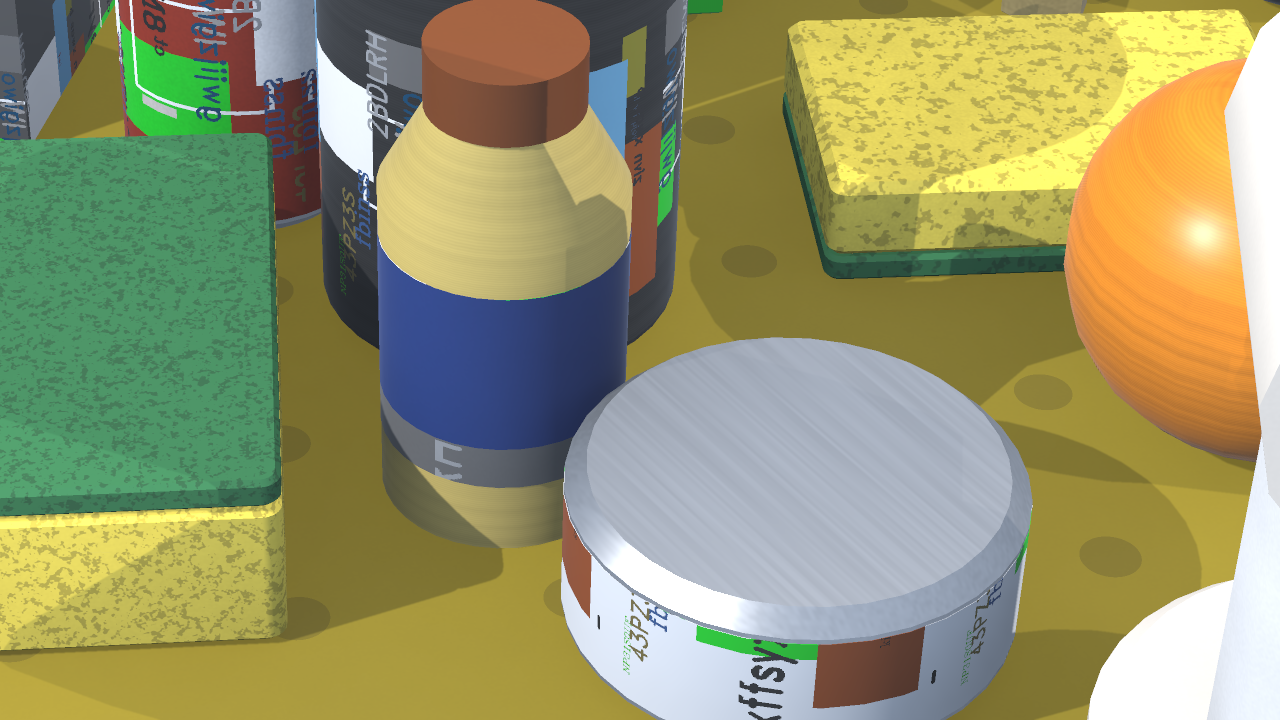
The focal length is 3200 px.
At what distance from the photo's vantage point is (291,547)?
1.995ft

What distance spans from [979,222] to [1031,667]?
4.87 inches

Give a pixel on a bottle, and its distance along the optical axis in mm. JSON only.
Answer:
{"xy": [498, 274], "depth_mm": 571}

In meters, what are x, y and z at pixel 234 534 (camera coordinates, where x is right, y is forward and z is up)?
(-0.072, 0.569, -0.031)

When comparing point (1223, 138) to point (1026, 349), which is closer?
point (1223, 138)

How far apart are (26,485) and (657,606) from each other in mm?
113

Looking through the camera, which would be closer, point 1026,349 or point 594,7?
point 594,7

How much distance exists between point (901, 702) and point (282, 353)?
16.5cm

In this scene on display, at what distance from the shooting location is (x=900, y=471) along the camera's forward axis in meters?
0.577

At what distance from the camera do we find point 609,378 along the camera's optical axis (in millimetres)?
600

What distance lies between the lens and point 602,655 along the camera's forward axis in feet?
1.876

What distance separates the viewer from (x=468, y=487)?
1.974ft

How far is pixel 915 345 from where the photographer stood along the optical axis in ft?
2.184

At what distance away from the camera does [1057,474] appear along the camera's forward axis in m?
0.633

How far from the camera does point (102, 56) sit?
2.444 ft

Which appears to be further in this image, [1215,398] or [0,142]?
[0,142]

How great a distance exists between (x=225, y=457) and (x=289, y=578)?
0.136 feet

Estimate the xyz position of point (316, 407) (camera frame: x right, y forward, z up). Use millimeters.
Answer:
(-65, 642, -10)
